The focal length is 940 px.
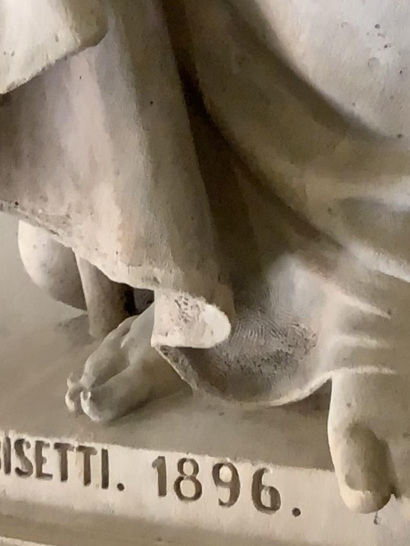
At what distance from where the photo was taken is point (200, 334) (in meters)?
1.12

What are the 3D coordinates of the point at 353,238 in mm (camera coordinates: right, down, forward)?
(174, -40, 1107)

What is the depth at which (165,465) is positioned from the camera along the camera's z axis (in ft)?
3.88

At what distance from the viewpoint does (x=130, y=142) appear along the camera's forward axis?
103 centimetres

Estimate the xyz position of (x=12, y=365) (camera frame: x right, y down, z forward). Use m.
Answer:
(-0.30, 0.14, 1.46)

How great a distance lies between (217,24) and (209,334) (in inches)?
14.4

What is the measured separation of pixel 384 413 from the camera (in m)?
1.03

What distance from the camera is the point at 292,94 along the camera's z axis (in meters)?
1.14

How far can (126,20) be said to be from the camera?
1.03 metres

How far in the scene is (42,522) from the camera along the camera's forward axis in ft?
4.14

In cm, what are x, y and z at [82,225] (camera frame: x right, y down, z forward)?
(-15, -6, 112)

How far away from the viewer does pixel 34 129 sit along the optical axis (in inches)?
44.9

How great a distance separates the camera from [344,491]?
100cm
